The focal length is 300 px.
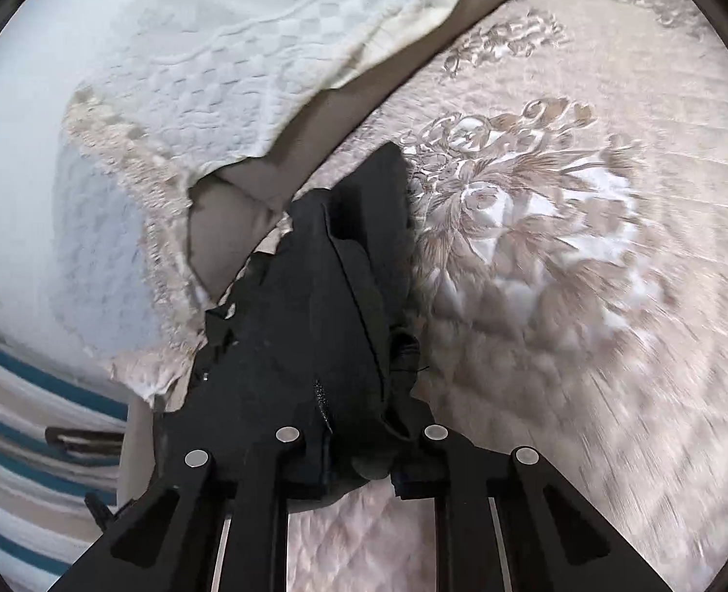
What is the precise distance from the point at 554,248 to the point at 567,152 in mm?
62

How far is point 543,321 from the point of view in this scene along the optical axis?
111 millimetres

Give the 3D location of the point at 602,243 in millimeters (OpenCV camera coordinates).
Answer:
(104, -23, 98)

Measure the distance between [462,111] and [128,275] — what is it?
532 millimetres

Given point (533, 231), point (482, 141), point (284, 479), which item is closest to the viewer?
point (284, 479)

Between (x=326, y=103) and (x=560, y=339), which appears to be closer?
(x=560, y=339)

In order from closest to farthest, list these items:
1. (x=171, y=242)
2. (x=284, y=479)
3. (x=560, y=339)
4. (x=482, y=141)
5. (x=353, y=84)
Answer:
(x=284, y=479) → (x=560, y=339) → (x=482, y=141) → (x=353, y=84) → (x=171, y=242)

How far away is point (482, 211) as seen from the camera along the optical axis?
0.517 ft

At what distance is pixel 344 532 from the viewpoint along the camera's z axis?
0.444ft

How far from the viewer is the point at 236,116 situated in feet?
1.05

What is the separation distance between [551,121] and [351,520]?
0.877 ft

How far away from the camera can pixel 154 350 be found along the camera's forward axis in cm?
49.2

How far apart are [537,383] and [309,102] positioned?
1.168ft

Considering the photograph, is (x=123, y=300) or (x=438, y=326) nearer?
(x=438, y=326)

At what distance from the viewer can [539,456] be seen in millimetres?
64

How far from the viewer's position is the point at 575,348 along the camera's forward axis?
3.75 inches

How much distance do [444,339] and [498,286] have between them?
3.9 cm

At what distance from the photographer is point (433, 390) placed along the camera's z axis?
142 mm

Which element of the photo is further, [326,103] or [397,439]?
[326,103]

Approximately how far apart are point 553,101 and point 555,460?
0.20 meters

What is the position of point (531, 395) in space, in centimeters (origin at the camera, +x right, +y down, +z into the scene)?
(6.9, 4.0, 10.3)

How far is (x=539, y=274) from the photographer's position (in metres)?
0.12

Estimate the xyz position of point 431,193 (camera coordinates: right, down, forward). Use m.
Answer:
(0.048, -0.072, 0.197)
